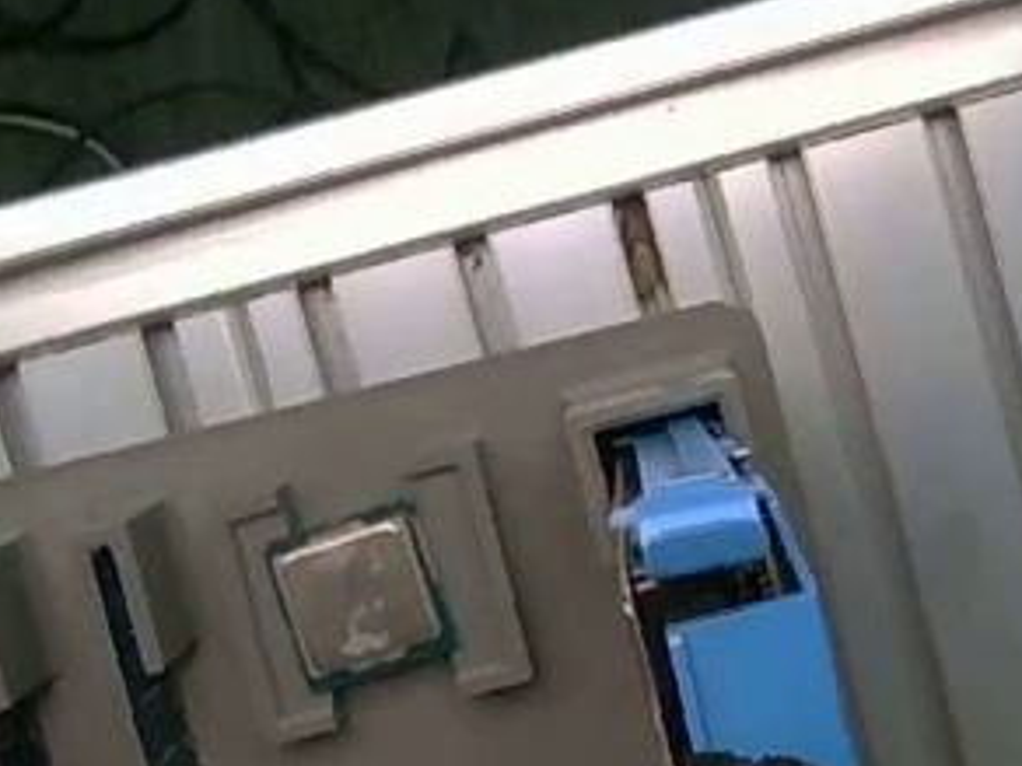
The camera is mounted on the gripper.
As far as I can tell, the square silver processor chip is 32.0 cm from the camera.
Measured across, the square silver processor chip comes to 3.4 cm.
